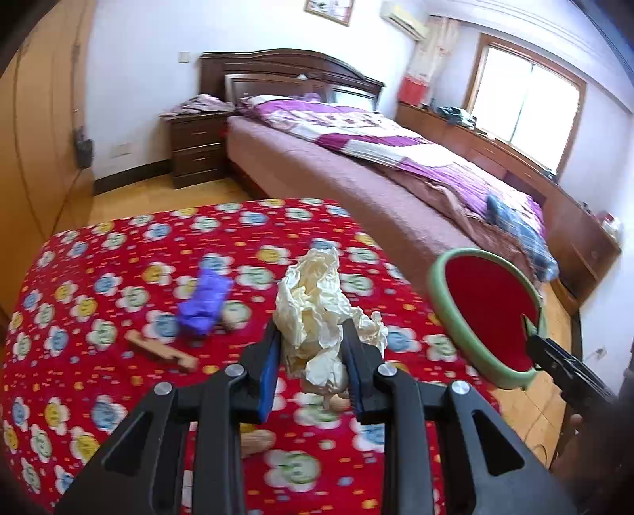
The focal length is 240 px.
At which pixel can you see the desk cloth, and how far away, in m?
(119, 277), 0.222 m

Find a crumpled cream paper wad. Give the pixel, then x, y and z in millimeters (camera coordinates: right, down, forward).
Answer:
(317,313), at (1, 22, 105)

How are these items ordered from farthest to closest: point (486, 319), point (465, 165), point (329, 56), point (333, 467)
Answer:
1. point (329, 56)
2. point (465, 165)
3. point (486, 319)
4. point (333, 467)

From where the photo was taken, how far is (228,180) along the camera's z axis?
1.617 metres

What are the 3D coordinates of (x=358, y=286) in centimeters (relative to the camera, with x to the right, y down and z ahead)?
(5.1, 2.8, 28.2)

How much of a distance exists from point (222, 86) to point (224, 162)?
2.110 ft

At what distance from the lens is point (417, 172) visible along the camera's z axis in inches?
32.06

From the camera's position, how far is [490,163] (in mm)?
2079

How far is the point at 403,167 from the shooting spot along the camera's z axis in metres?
0.848

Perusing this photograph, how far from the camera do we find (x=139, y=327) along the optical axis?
0.616ft

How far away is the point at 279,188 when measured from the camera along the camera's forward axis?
1121 mm

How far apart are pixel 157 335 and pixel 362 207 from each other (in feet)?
2.331

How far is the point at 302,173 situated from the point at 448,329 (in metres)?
0.865

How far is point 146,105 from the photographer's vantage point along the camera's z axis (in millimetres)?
1149

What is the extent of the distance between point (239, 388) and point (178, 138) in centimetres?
167.1

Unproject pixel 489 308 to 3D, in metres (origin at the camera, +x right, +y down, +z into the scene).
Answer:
(0.338, 0.089, 0.377)

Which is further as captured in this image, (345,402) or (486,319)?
(486,319)

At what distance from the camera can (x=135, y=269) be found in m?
0.237

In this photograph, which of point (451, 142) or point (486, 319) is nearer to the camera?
point (486, 319)
